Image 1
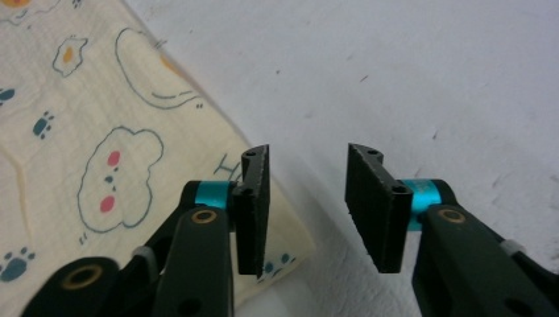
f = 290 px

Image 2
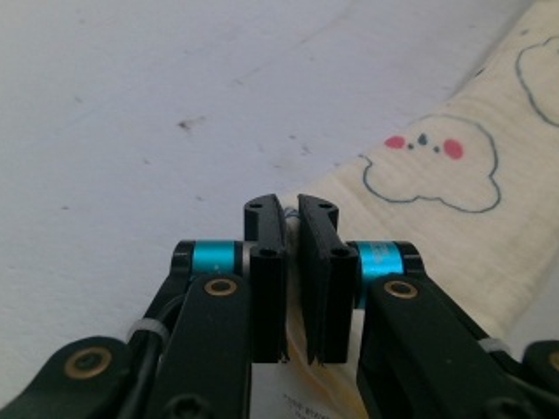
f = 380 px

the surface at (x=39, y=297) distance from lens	12 centimetres
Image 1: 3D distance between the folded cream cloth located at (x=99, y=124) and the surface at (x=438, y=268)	18 centimetres
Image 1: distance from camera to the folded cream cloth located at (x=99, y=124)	16 centimetres
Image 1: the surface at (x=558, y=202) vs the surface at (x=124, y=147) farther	The surface at (x=124, y=147)
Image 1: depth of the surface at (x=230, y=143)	14 centimetres
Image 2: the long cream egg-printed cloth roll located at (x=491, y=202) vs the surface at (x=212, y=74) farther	The surface at (x=212, y=74)
